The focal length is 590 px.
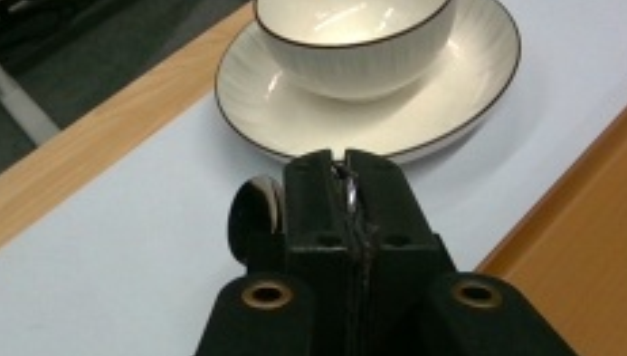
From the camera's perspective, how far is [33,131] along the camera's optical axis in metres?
1.459

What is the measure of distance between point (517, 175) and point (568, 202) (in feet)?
0.101

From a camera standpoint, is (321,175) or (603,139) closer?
(321,175)

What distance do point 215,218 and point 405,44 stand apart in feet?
0.460

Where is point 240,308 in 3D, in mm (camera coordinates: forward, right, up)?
(71, -9, -16)

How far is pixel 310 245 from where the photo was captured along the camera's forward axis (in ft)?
0.274

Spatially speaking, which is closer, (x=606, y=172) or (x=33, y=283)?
(x=606, y=172)

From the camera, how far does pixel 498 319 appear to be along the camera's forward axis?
71 millimetres

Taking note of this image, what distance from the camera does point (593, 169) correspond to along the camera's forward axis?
0.980 ft

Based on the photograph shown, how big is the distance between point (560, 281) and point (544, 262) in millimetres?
11

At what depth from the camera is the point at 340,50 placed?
29.6 centimetres

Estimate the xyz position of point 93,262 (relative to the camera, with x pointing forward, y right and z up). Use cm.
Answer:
(33.0, -12.6, -4.8)

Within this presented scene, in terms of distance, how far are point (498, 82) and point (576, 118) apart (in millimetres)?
48

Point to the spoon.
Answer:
[256, 221]

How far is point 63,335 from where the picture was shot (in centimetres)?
30.0

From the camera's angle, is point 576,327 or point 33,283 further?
point 33,283

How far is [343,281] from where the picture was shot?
0.275 ft

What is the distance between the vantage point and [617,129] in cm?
30.5
